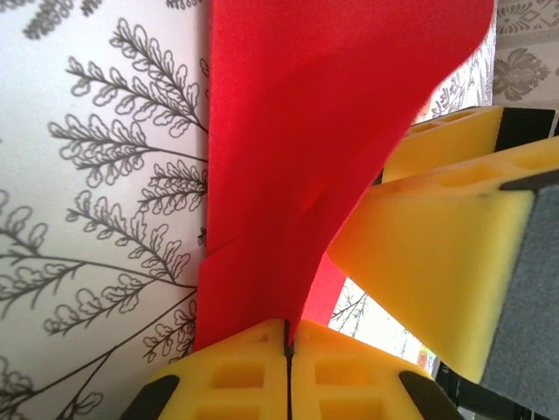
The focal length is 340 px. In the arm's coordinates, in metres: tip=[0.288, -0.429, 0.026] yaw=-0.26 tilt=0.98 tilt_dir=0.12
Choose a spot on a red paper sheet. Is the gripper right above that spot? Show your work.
Red paper sheet: at (320, 83)
Where the gripper would land: (289, 335)
Error right in the image ~ 0.010 m
Error up in the image ~ 0.068 m
Image right, in the arm's axes = (cos(yaw), sin(yaw)) = (cos(-0.26), sin(-0.26)) = (0.966, -0.257)
Image up, in the arm's axes = (-sin(yaw), cos(yaw)) = (0.257, 0.966)
Move = error right * image right + error up * image up = 0.010 * (0.966, -0.257) + 0.068 * (0.257, 0.966) = (0.027, 0.063) m
Goal = tip + move = (0.288, -0.429) + (0.027, 0.063) = (0.315, -0.366) m
Length of the move = sqrt(0.027**2 + 0.063**2) = 0.069 m
Lined up (within 0.02 m)? 0.069 >= 0.02, so no
